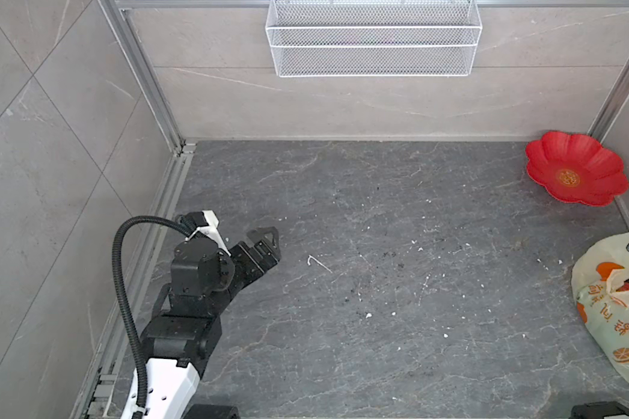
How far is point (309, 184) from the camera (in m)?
1.137
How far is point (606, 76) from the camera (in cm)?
111.0
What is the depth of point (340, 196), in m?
1.112
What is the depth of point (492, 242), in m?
1.026
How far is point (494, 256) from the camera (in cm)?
100.1
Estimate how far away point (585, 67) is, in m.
1.096
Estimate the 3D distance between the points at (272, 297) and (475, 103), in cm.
71.0
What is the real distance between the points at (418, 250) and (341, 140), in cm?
40.0
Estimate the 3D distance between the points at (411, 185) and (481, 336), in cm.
40.7
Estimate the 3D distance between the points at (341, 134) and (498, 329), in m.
0.659
